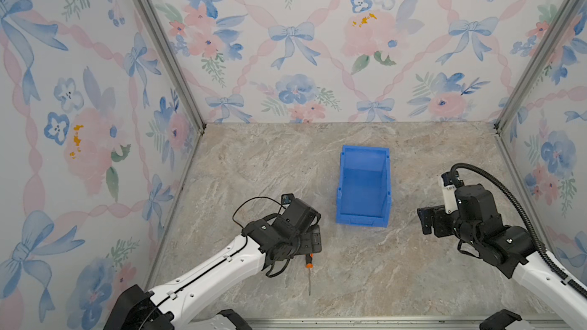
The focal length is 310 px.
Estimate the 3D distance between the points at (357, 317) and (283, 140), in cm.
65.0
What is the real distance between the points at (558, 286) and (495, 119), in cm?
88.1
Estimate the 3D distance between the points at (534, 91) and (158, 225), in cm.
131.0
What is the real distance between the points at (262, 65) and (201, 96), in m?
0.279
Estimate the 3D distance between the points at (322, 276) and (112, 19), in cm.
84.7
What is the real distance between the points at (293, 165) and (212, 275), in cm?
63.9
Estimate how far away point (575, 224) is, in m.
0.864
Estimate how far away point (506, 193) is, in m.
0.533
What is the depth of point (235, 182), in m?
1.064
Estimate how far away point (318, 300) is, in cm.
82.6
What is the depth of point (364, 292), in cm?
84.0
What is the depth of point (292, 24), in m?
0.955
